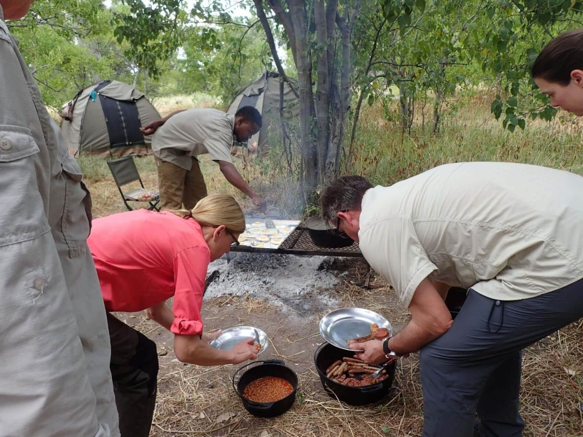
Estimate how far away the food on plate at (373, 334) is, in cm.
263.9
